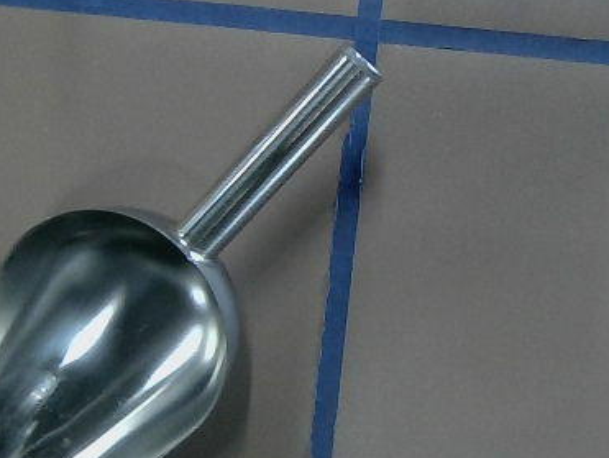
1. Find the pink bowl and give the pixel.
I'd need a view that shows the pink bowl, and this one doesn't.
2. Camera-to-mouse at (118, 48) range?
I don't see any mouse in this image.
3. How much distance separates the camera from the point at (557, 91)?
I'd estimate 30.9 centimeters.
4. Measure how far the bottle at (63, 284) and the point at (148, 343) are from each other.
I don't see any bottle in this image.
5. Point to a scoop, then give the depth in centimeters.
(84, 375), 32.2 centimeters
